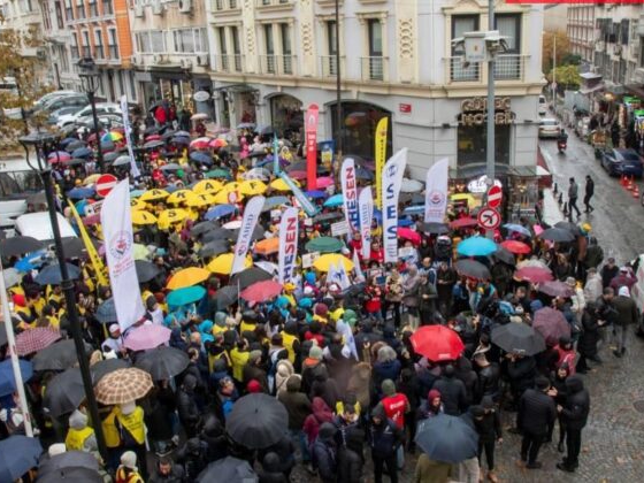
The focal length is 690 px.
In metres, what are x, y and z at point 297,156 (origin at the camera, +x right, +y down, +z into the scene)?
(-1.18, -4.03, 32.88)

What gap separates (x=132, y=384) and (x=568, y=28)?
79.9 m

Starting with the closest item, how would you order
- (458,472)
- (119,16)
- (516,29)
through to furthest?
(458,472) → (516,29) → (119,16)

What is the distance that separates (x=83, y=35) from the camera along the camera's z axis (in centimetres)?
6070

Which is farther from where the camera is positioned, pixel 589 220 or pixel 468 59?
pixel 589 220

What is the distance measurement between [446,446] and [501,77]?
19975 mm

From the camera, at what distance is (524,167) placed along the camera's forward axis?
87.2 ft

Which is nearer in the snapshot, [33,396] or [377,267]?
[33,396]

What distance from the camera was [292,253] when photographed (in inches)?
574

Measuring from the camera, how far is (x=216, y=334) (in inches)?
461

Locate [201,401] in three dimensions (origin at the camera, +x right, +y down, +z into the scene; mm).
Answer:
(-1894, 2530, 10903)

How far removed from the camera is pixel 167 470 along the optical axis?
8.54 m

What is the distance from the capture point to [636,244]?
880 inches

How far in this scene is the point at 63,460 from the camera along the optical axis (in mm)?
8110

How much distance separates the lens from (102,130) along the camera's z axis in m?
38.5

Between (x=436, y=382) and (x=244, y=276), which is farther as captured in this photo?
(x=244, y=276)

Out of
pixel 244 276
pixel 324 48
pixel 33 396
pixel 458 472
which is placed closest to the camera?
pixel 458 472

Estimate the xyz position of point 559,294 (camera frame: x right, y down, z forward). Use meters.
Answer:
(4.78, 1.08, 13.73)

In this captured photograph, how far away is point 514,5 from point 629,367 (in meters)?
15.5

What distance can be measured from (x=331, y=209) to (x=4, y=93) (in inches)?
385

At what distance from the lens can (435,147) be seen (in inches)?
1043

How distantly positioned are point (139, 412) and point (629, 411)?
844cm

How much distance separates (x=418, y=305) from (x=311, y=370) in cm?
484
